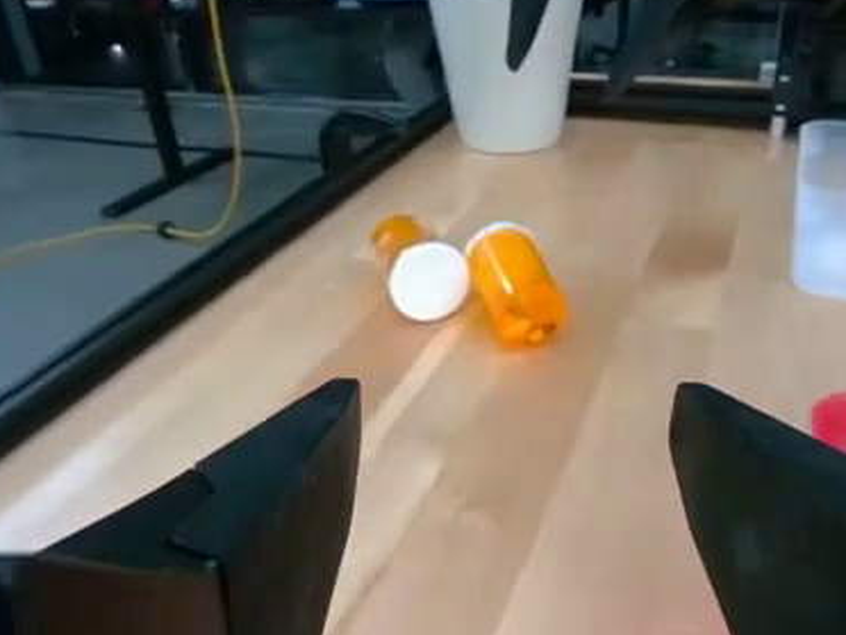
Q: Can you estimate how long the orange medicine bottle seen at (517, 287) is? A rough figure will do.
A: Roughly 7cm.
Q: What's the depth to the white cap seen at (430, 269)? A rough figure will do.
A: Roughly 41cm.
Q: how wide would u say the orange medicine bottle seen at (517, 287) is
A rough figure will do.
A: Roughly 4cm.
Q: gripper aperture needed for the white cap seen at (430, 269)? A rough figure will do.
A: Roughly 5cm.
